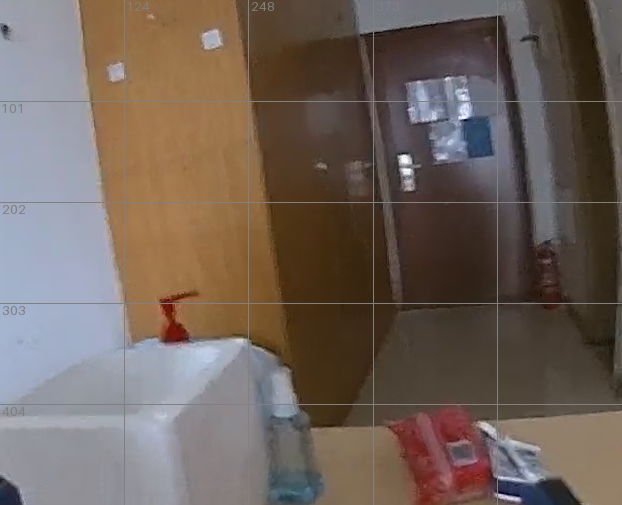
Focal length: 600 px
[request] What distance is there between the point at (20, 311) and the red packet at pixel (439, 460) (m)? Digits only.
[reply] 1.38
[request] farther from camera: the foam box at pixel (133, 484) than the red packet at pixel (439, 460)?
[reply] no
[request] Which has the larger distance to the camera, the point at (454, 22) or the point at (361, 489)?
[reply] point at (454, 22)
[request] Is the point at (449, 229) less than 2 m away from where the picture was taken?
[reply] no
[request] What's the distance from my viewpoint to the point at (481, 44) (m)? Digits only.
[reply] 3.85
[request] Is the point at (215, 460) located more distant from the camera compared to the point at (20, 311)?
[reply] no
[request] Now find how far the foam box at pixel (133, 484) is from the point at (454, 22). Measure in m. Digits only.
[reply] 4.11
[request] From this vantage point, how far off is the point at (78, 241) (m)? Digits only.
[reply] 1.79
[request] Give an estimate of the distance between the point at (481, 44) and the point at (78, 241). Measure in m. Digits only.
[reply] 3.16
